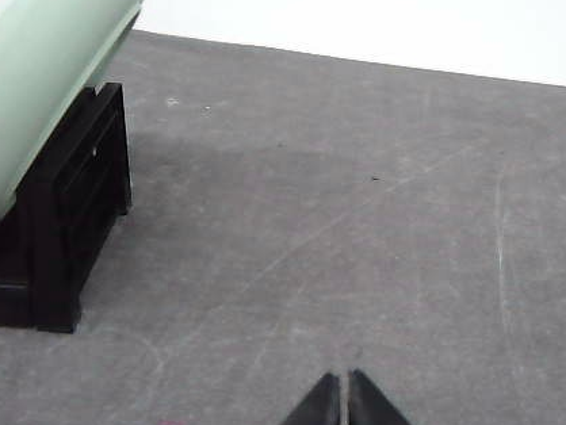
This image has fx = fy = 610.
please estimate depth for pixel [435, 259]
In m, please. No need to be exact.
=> Somewhere near 0.36 m.
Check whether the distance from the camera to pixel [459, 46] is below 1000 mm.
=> yes
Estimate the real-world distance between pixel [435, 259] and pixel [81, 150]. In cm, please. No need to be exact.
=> They're about 20 cm apart.
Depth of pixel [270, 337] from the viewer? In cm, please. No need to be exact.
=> The depth is 30 cm.
